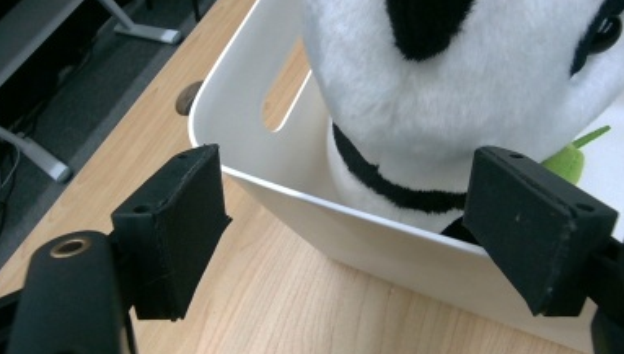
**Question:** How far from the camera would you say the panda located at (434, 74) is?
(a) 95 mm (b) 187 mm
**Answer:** a

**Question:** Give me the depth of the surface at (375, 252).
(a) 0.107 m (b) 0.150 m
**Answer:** b

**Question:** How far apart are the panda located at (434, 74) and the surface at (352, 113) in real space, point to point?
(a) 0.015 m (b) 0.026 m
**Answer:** b

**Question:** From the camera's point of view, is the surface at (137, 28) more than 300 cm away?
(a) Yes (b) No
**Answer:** b

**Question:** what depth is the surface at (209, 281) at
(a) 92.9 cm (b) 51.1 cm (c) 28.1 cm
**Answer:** c

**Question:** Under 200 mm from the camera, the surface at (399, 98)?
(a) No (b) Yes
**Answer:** b

